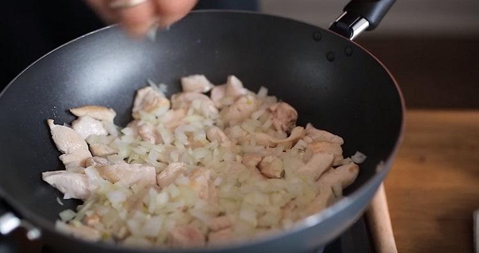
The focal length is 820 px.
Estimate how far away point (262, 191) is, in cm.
56.7
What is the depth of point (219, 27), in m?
0.674
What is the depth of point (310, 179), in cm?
57.8
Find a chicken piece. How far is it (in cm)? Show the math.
Pixel: (129, 174)
Edge pixels: (98, 170), (156, 176)
Apparent size = √((156 − 98)² + (176 − 170)²) = 58 px
True size ≈ 4.2 cm
Distance from the camera = focal length × true size ÷ apparent size = 820 × 4.2 ÷ 58 = 59.4 cm
